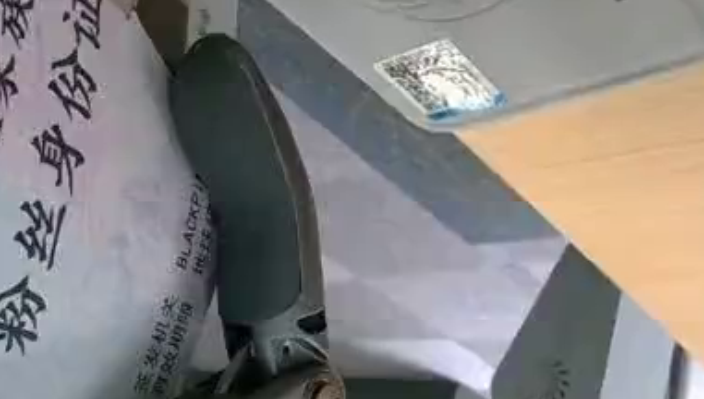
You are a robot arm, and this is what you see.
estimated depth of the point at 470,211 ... 77.5 inches
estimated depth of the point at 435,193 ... 75.9 inches
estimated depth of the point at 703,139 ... 9.2 inches
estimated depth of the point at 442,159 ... 70.8 inches
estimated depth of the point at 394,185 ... 77.1 inches
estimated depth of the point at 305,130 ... 72.2 inches
